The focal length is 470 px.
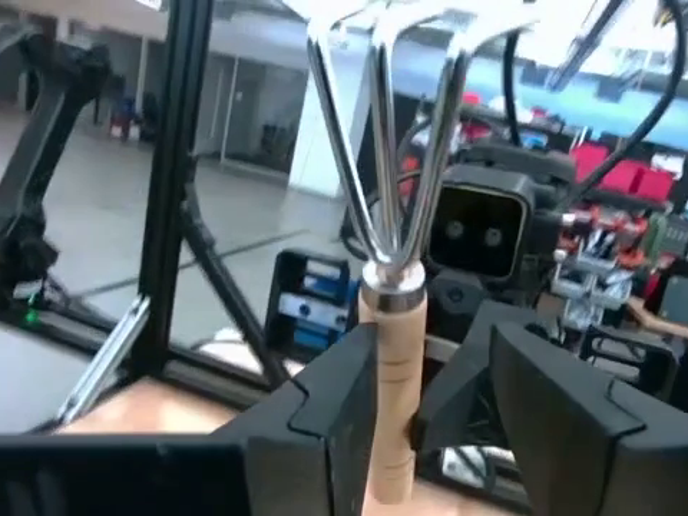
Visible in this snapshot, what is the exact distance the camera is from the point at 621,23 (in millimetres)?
3968

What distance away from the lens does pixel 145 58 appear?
485.2 cm

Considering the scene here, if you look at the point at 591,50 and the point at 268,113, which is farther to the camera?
the point at 268,113

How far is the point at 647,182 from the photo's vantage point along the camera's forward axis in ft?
5.924

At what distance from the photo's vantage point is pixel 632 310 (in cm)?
182.5

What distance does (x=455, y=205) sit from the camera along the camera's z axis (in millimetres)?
218

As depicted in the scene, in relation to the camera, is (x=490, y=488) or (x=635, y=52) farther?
(x=635, y=52)

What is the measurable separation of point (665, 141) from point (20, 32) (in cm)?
474.5

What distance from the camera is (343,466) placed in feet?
0.225

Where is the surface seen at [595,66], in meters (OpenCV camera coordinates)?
(2.349, -1.789, 4.126)

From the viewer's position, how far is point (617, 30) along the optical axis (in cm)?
399.2

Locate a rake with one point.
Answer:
[393,172]

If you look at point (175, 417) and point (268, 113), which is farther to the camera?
point (268, 113)

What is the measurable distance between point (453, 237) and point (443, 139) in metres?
0.144

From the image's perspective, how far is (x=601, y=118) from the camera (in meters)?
4.189

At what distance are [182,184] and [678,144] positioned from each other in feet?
15.443

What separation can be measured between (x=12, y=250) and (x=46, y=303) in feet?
0.297

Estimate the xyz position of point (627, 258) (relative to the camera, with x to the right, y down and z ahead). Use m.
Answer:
(1.201, 0.003, 1.861)
